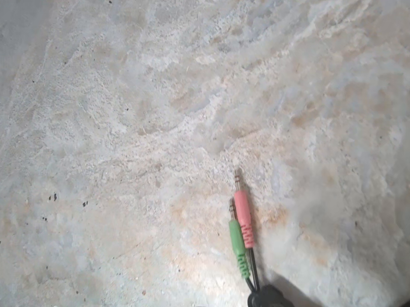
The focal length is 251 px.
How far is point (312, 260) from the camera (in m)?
0.150
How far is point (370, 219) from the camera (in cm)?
13.9
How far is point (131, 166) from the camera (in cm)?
21.6
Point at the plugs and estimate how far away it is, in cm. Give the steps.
Position in the image: (242, 223)
Endpoints: (235, 170), (249, 248)
Size in the image = sqrt((249 - 235)**2 + (248 - 170)**2) = 79 px
Actual size ~ 5.0 cm
Depth = focal length * actual size / size in the image = 251 * 5.0 / 79 = 15.9 cm
